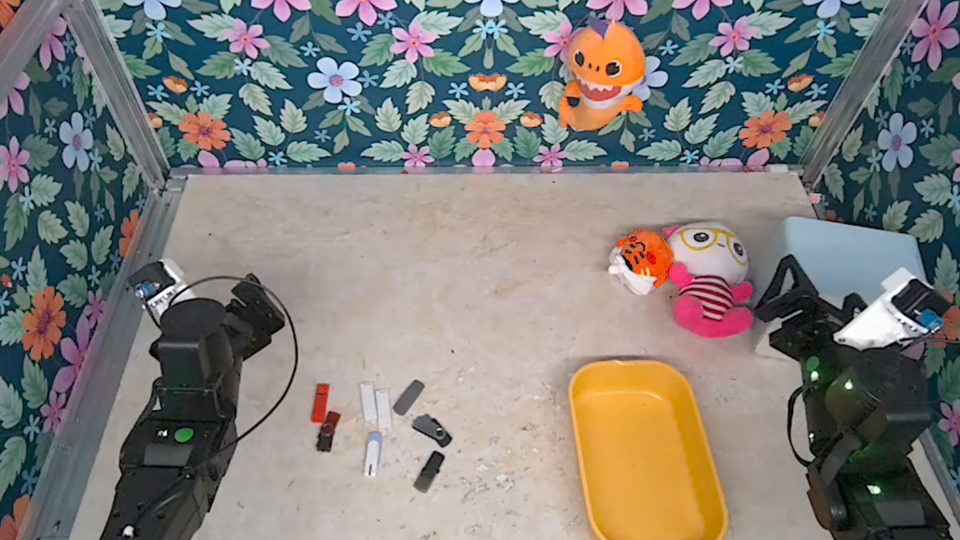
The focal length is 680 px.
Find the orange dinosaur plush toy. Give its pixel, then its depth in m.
(606, 67), 0.983 m
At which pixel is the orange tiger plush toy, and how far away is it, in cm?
(640, 260), 102.7 cm
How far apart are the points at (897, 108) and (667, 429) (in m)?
0.611
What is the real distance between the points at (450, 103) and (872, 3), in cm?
65.4
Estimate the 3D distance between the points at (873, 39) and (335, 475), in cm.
101.7
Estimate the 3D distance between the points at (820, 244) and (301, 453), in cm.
75.2
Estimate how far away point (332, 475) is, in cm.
89.1
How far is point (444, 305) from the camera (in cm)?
105.0
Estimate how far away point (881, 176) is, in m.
1.083
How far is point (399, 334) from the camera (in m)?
1.026
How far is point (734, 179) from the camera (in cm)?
123.1
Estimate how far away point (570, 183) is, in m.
1.219
